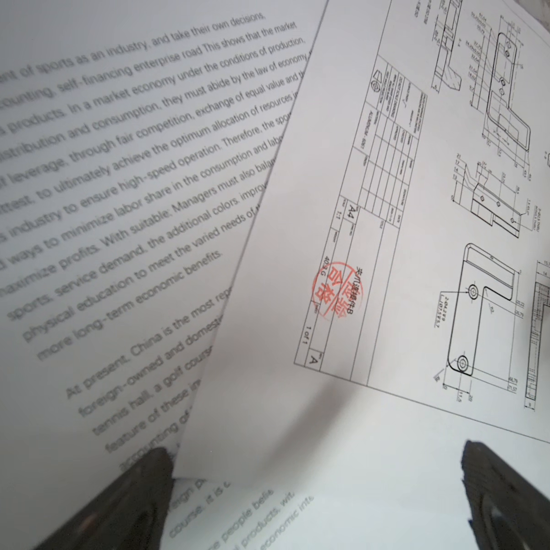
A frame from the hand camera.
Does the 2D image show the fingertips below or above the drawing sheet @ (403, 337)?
In the 2D image, the fingertips are below the drawing sheet @ (403, 337).
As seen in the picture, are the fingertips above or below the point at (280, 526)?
The fingertips appear above the point at (280, 526) in the picture.
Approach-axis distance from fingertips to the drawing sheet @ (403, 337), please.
Close to 51 millimeters.
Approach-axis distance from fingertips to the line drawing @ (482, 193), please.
Close to 111 millimeters.
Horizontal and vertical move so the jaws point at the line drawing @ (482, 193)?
Approximately 95 millimeters to the right and 55 millimeters up.
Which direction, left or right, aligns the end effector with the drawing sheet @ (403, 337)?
Right for the drawing sheet @ (403, 337).
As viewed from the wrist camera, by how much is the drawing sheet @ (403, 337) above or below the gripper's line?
Move 9 millimeters up.
